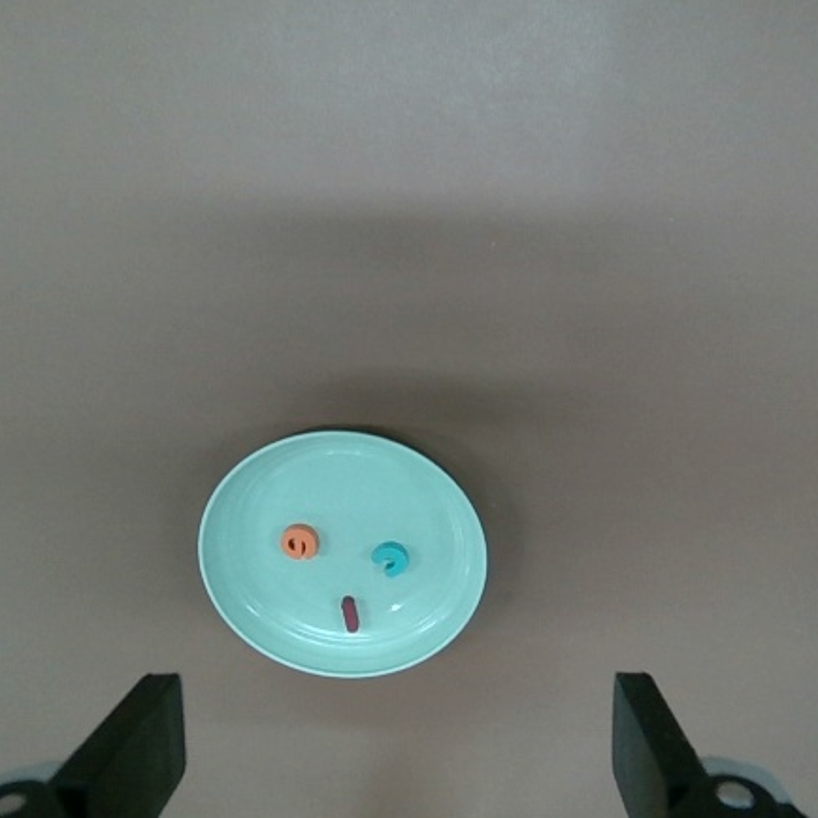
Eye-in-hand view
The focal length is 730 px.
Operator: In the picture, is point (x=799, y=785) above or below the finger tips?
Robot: Below
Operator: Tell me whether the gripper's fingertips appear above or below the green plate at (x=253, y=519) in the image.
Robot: Below
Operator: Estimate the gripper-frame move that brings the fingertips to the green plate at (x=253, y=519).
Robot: 12.5 cm to the left, 4.2 cm down, 34.2 cm forward
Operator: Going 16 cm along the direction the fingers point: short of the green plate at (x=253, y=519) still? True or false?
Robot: True
